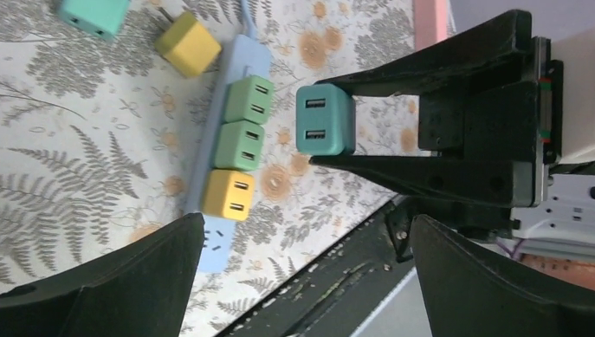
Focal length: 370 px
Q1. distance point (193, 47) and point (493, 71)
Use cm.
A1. ~25.0 cm

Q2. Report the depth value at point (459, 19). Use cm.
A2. Somewhere near 70.1 cm.

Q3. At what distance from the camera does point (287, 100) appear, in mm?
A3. Roughly 437 mm from the viewpoint.

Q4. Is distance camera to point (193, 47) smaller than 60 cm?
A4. yes

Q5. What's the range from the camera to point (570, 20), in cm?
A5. 60.4 cm.

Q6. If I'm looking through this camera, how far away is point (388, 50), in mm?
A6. The depth is 555 mm.

